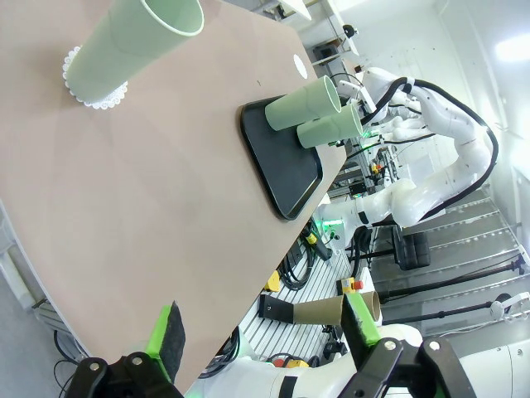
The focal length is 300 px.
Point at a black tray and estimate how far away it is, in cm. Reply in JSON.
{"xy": [290, 167], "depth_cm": 71.1}
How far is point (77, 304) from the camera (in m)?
0.244
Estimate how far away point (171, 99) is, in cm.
42.3
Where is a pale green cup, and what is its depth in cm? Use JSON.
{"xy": [315, 99], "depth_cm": 58.1}
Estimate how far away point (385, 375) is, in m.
0.081
